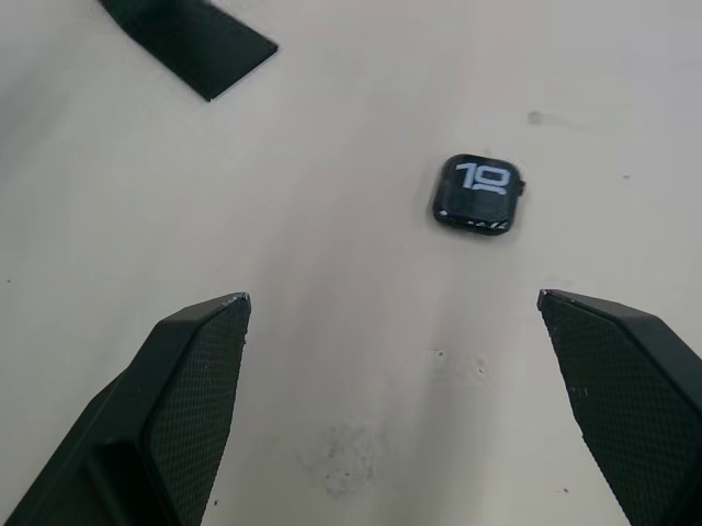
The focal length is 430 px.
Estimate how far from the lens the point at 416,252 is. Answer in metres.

About 0.183 m from the camera.

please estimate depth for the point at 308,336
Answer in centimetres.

Around 16.8 cm.

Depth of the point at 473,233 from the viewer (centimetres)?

That's 18.4 cm.

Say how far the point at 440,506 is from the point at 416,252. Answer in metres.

About 0.094 m, straight-line.

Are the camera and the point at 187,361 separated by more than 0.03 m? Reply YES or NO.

YES

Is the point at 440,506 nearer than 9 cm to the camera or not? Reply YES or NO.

NO

